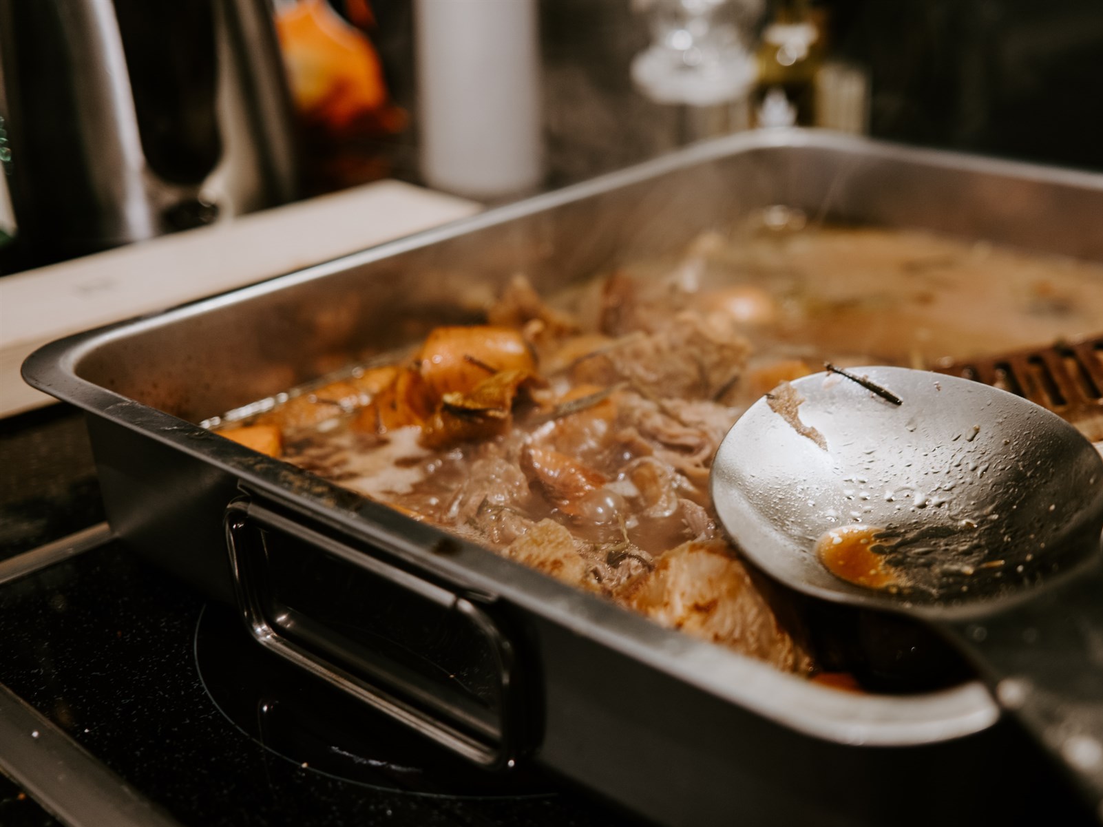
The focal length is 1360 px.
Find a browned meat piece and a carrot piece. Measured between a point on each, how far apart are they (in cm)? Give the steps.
Browned meat piece: at (713, 604), depth ~ 31.0 cm
Carrot piece: at (471, 356), depth ~ 45.3 cm
Offset in the image plane ~ 10.3 cm
Depth offset = 45.3 - 31.0 = 14.3 cm
Straight-line distance = sqrt(offset in the image plane**2 + depth offset**2) = sqrt(10.3**2 + 14.3**2) = 17.6 cm
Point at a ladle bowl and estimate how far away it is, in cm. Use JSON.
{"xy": [913, 488], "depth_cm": 34.9}
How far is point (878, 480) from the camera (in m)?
0.35
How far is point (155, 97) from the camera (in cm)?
58.1
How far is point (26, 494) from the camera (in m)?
0.44
